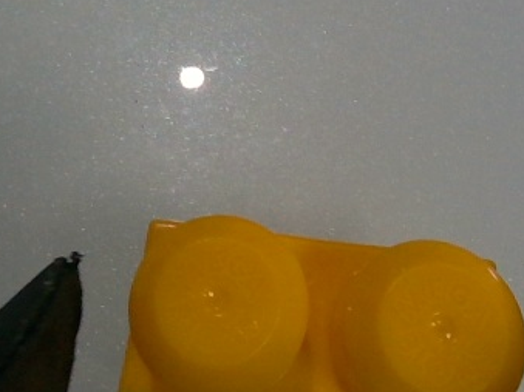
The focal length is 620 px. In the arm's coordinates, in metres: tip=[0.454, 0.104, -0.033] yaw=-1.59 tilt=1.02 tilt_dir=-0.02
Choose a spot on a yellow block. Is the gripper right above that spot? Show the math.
Yellow block: pixel (322, 334)
Where the gripper would land: (290, 248)
Offset right in the picture ≈ 0.004 m
Offset up in the picture ≈ -0.013 m
Picture right, in the arm's axes = (cos(yaw), sin(yaw)) = (cos(-1.59), sin(-1.59)) = (-0.019, -1.000)
Picture up, in the arm's axes = (-sin(yaw), cos(yaw)) = (1.000, -0.019)
Move = offset right × picture right + offset up × picture up = 0.004 × (-0.019, -1.000) + (-0.013) × (1.000, -0.019) = (-0.013, -0.004) m
New position = tip + move = (0.454, 0.104) + (-0.013, -0.004) = (0.441, 0.100) m
Distance to move = √((-0.013)² + (-0.004)²) = 0.014 m
Lined up (within 0.02 m)? 0.014 < 0.02, so yes
